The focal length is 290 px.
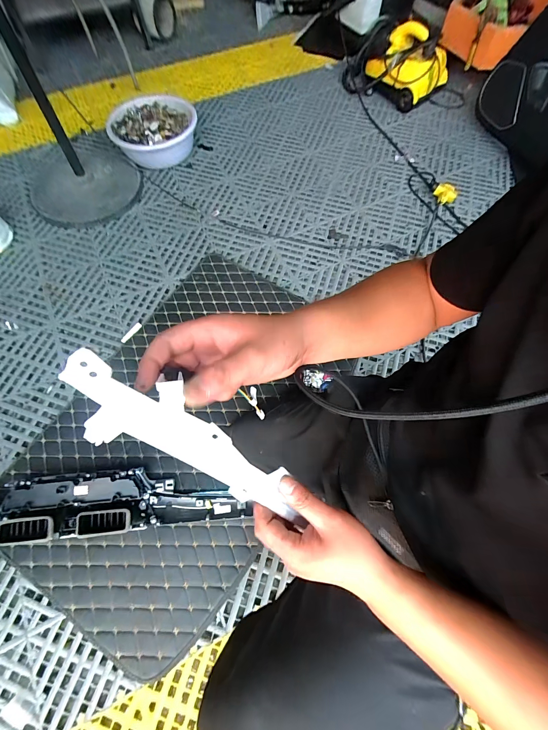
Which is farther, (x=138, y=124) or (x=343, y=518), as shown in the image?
(x=138, y=124)

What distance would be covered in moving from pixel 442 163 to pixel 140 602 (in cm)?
192.7

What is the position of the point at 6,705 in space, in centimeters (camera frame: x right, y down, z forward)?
(-56.7, 72.2, 61.3)

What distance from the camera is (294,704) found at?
13.03 inches

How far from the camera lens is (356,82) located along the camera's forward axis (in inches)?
61.10

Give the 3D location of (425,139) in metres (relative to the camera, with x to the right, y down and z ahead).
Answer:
(0.722, -1.071, 1.378)

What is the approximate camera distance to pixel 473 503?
260 millimetres

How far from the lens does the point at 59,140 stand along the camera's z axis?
43.13 inches

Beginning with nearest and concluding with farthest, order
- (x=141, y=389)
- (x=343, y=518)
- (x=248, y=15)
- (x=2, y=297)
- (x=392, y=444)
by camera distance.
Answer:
(x=141, y=389) → (x=343, y=518) → (x=392, y=444) → (x=2, y=297) → (x=248, y=15)

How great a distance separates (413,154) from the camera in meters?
1.328

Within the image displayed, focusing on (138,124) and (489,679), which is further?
(138,124)

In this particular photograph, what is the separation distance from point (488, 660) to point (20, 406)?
44.69 inches

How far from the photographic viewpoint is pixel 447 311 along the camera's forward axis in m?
0.367

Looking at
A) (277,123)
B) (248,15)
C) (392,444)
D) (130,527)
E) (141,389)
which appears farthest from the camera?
(248,15)

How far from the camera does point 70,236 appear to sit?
1.153 metres

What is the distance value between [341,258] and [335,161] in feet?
1.867

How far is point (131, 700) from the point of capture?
61.6 cm

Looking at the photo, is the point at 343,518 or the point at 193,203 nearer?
the point at 343,518

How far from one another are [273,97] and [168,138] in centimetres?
70.8

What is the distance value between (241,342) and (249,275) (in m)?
0.866

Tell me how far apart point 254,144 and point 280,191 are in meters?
0.355

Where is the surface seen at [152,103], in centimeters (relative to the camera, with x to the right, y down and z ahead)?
(-55.5, -119.2, 131.9)

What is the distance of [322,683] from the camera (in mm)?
339
